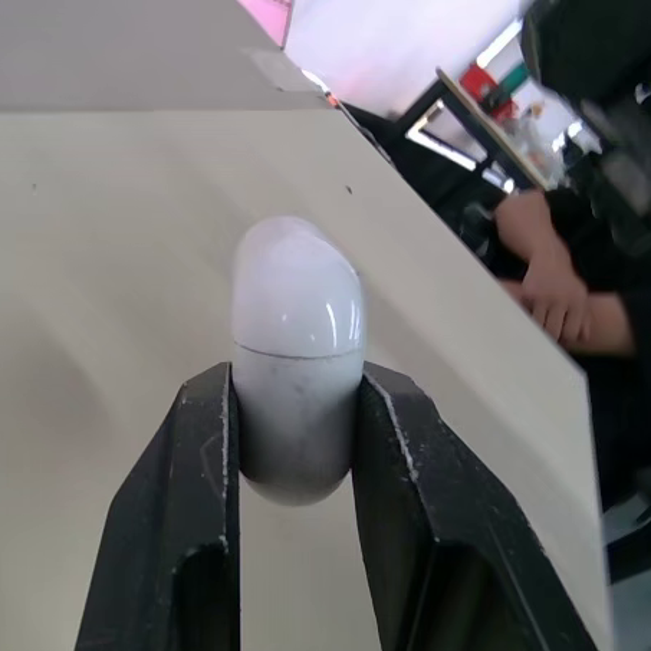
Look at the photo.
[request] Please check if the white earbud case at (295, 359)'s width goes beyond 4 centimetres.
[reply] Nope
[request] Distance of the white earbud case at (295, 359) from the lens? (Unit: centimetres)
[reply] Estimated at 7.8 centimetres.
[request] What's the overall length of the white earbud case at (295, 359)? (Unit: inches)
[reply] 1.7 inches, roughly.
